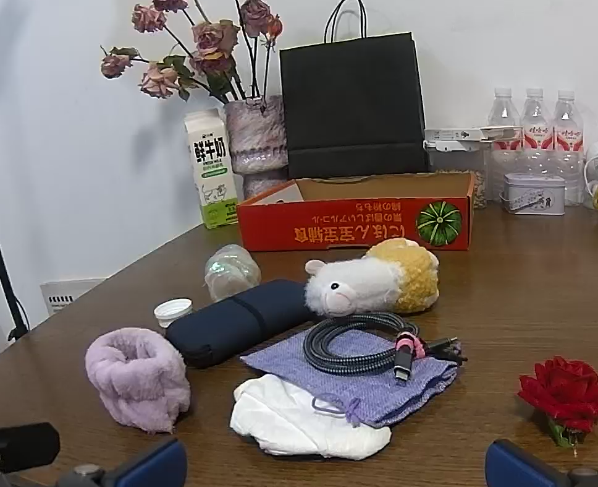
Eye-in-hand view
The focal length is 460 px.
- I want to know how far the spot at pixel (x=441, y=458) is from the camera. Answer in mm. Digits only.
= 232
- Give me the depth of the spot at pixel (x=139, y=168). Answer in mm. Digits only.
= 1141
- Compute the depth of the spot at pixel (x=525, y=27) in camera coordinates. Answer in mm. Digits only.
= 758
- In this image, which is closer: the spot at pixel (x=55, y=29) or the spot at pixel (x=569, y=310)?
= spot at pixel (x=569, y=310)
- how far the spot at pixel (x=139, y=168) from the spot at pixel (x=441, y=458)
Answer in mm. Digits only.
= 1086
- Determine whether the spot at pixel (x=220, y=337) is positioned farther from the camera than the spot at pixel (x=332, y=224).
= No
